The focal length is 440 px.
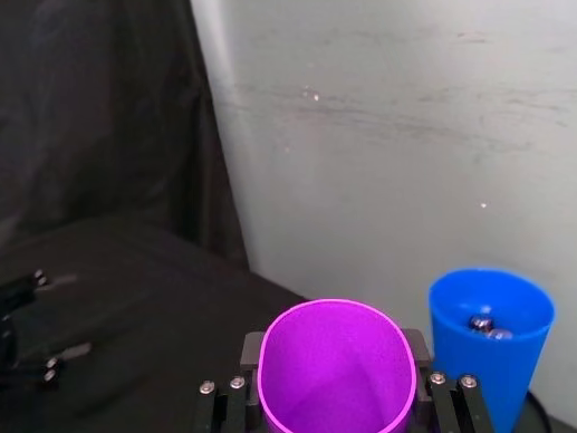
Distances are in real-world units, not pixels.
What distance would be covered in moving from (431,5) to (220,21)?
0.463m

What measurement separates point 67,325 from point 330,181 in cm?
50.5

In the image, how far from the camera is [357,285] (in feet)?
2.961

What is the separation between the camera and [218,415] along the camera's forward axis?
0.138 meters

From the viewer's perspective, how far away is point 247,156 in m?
0.992

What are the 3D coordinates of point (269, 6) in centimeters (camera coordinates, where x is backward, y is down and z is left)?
(-79.0, -38.5, 3.5)

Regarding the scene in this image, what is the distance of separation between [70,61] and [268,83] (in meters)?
0.349

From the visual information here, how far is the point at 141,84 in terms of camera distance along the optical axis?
800mm

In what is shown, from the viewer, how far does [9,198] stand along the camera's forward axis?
2.396 ft

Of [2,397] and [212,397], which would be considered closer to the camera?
[212,397]

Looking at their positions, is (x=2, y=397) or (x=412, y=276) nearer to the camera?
(x=2, y=397)

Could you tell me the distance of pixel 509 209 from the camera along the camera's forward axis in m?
0.621

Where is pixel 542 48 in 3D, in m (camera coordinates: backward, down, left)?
(-0.517, -0.206, -0.311)

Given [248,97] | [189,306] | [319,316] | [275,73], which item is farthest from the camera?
[248,97]

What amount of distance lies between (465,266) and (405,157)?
0.662ft

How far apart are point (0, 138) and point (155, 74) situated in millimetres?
276

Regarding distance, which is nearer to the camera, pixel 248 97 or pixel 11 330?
pixel 11 330

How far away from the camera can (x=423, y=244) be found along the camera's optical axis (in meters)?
0.750

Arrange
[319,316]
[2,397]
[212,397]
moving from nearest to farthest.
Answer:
[212,397] < [319,316] < [2,397]

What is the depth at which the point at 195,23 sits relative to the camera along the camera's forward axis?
84.4 centimetres

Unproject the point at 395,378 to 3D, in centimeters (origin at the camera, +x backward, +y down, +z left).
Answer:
(-15.7, 5.8, -3.8)

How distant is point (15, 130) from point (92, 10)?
231mm

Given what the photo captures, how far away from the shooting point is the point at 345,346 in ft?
0.549
